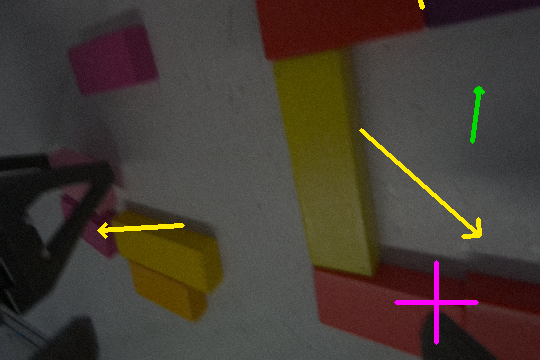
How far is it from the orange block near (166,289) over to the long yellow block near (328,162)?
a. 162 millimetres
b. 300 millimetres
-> a
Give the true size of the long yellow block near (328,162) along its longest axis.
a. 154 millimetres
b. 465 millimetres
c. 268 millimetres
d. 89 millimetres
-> d
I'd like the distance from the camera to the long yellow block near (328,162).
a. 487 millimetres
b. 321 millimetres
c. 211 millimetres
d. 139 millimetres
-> d
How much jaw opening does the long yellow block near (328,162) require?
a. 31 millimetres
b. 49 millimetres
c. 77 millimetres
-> a
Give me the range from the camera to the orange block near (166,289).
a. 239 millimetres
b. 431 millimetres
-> a
